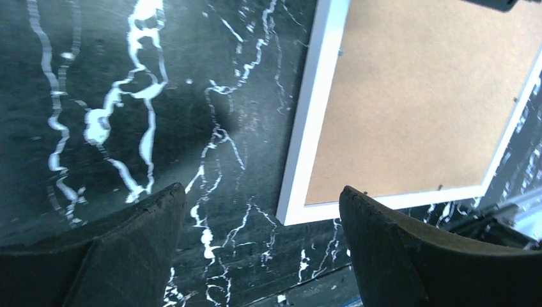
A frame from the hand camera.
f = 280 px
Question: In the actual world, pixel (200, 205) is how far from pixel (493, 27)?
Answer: Approximately 34.2cm

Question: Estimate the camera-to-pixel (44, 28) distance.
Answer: Approximately 13.0cm

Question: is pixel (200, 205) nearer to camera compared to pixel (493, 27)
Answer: Yes

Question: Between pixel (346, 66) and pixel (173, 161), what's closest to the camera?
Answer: Pixel (173, 161)

